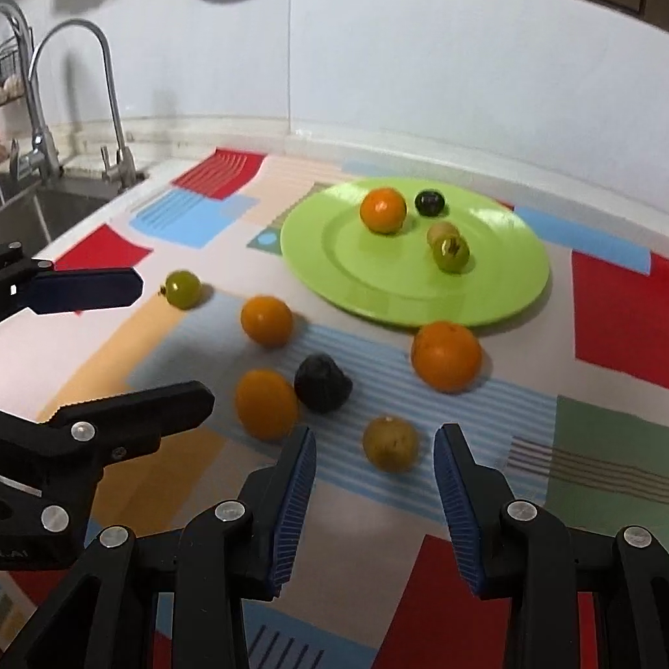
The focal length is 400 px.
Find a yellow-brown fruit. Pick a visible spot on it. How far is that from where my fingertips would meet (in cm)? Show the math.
Where the fingertips would meet: at (378, 437), depth ≈ 12.9 cm
Yellow-brown fruit: at (390, 443), depth ≈ 17.9 cm
Forward = object depth − fingertip depth = 17.9 − 12.9 = 5.0 cm
Right of the fingertips ≈ 0.6 cm
Down from the fingertips ≈ 1.7 cm
Total distance = √(forward² + right² + down²) = √(5.0² + 0.6² + 1.7²) = 5.3 cm
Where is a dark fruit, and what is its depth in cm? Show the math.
Position in the image: (323, 381)
Edge pixels: (300, 364), (342, 406)
Size in the image = √((342 − 300)² + (406 − 364)²) = 59 px
True size ≈ 3.1 cm
Depth = focal length × true size ÷ size in the image = 400 × 3.1 ÷ 59 = 21.0 cm
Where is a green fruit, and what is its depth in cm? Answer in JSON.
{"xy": [184, 290], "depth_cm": 25.6}
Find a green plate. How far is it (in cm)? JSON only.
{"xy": [511, 284], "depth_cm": 28.8}
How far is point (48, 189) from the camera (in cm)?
49.7
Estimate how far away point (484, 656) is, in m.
0.124
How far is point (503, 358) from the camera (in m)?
0.252
